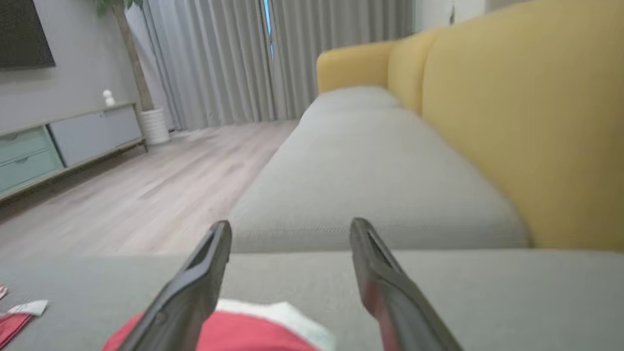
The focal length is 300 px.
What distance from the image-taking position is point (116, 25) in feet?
9.804

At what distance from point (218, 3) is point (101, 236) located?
116.34 inches

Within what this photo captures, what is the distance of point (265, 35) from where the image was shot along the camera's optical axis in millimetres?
3375

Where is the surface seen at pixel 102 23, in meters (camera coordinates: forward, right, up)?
(2.825, -2.024, 1.476)

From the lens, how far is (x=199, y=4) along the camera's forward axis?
333.6 cm

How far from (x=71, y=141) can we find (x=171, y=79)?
72.90 inches

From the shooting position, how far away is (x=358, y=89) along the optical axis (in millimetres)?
2361

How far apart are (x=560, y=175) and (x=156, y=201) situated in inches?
67.10

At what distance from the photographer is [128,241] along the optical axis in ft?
3.991

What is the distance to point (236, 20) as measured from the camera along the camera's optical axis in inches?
132.19

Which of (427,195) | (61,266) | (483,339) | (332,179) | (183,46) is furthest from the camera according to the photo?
(183,46)

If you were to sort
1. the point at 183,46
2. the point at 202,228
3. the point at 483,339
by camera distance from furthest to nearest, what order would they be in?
the point at 183,46, the point at 202,228, the point at 483,339

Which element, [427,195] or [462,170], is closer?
[427,195]

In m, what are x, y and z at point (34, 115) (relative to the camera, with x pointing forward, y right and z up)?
(2.075, -2.081, 0.466)

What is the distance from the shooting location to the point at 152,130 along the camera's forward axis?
3023mm

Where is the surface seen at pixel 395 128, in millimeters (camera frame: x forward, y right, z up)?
(1058, 281, 157)

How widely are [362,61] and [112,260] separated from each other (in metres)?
2.465

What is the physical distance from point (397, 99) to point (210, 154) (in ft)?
4.934

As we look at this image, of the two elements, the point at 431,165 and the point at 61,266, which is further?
the point at 431,165

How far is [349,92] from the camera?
2.291 metres

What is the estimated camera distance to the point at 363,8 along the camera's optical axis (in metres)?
3.192

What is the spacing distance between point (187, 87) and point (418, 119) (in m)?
3.225

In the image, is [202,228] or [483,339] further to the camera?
[202,228]
